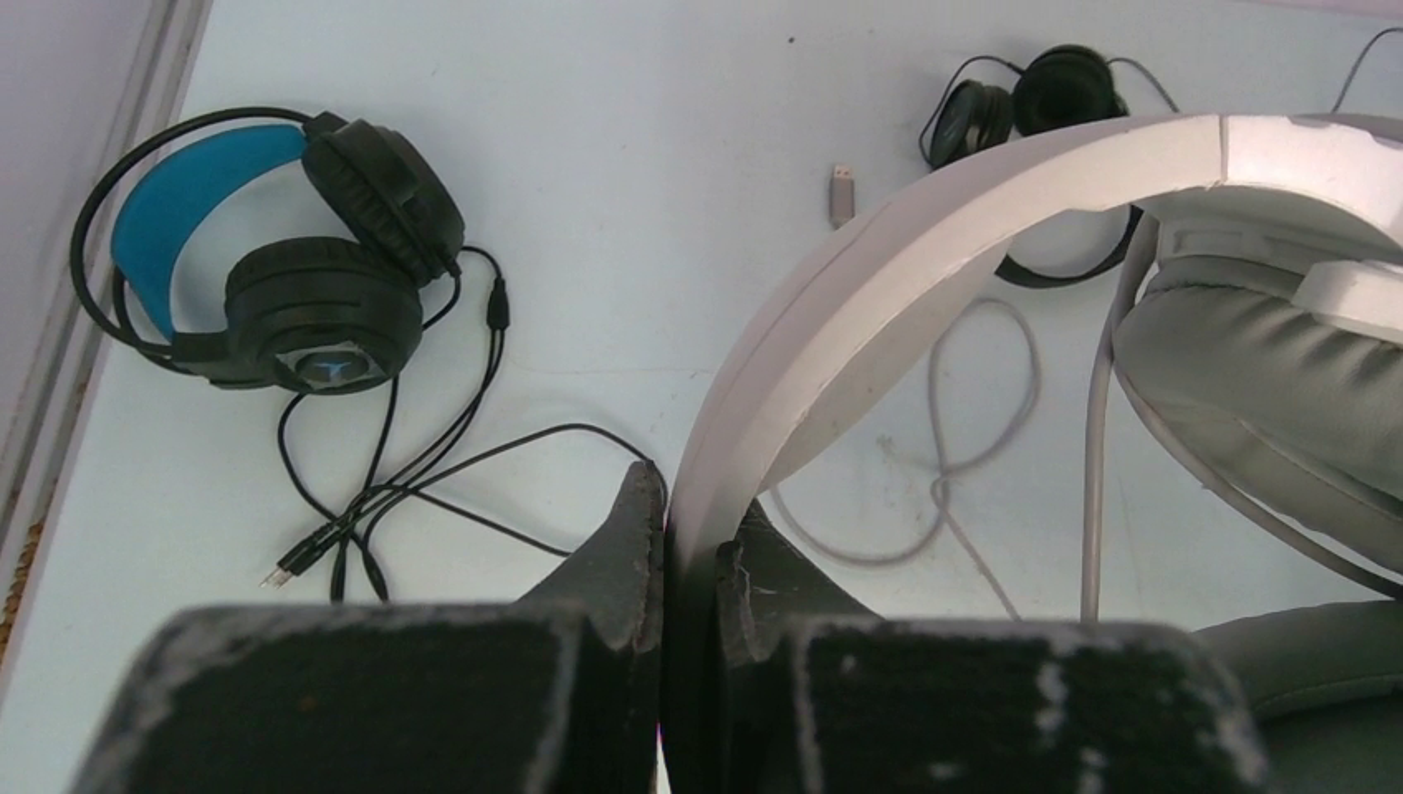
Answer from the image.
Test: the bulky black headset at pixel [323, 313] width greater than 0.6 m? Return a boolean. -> false
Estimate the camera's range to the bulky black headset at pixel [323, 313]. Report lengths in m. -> 0.366 m
